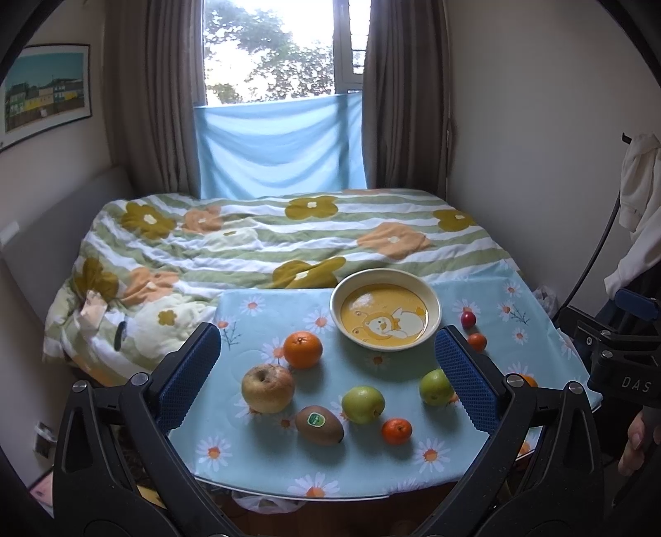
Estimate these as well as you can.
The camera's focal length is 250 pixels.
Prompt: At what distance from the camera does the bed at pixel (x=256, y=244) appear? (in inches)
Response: 40.4 inches

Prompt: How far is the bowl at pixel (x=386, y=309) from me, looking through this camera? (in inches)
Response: 18.0 inches

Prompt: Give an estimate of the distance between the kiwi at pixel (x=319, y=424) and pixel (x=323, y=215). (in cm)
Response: 100.7 centimetres

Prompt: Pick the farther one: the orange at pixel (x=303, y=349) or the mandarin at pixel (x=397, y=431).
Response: The orange

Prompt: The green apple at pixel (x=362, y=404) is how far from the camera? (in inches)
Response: 10.6 inches

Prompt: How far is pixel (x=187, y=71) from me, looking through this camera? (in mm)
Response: 1045 millimetres

